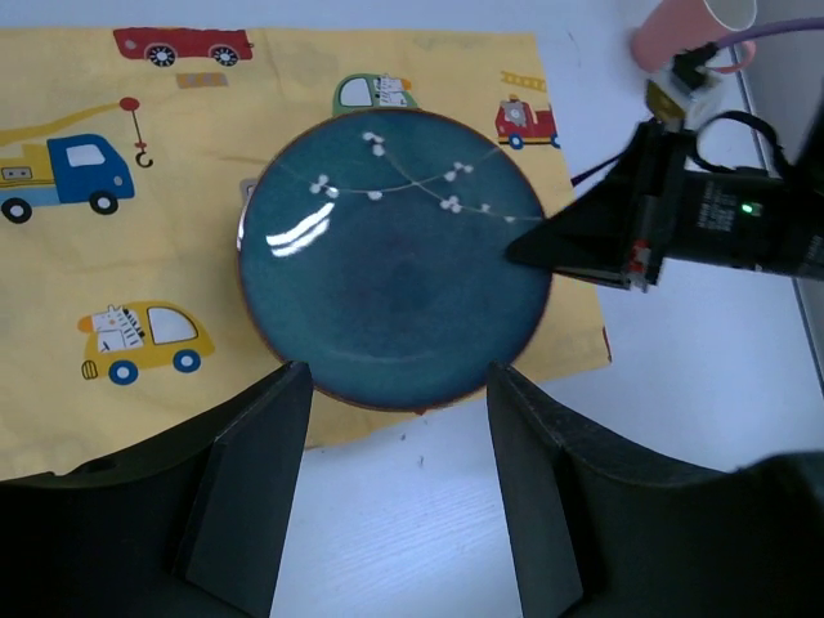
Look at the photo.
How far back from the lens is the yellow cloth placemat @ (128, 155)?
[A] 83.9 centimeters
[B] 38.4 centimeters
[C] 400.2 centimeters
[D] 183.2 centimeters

[B]

